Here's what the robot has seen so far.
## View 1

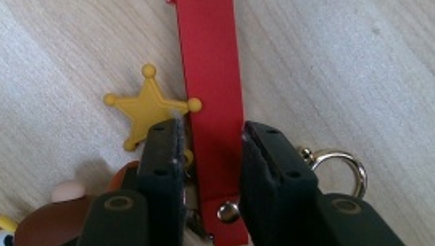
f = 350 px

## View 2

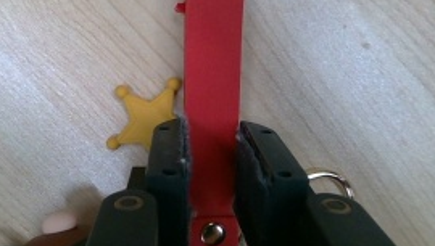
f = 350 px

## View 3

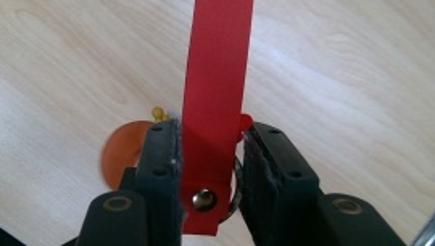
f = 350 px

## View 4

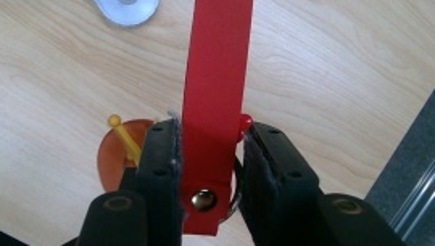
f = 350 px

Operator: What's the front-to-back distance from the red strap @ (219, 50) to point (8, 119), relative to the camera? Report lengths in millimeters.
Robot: 225 mm
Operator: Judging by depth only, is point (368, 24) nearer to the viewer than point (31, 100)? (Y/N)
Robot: N
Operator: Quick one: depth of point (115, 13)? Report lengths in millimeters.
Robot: 315 mm
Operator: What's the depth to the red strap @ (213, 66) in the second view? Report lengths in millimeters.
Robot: 88 mm
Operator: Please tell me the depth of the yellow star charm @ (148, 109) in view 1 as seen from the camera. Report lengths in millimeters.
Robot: 110 mm
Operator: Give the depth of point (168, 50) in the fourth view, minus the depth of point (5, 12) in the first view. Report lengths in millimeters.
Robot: 236 mm
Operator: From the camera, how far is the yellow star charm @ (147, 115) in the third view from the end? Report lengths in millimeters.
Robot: 109 mm
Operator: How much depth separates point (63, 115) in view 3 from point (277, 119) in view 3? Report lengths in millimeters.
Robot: 39 mm
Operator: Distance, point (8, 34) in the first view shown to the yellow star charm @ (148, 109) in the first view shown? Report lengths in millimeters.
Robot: 51 mm
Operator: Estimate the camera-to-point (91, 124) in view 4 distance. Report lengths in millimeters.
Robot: 331 mm
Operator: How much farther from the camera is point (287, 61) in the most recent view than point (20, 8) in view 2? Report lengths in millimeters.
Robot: 267 mm
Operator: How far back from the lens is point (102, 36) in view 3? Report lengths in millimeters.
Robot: 262 mm
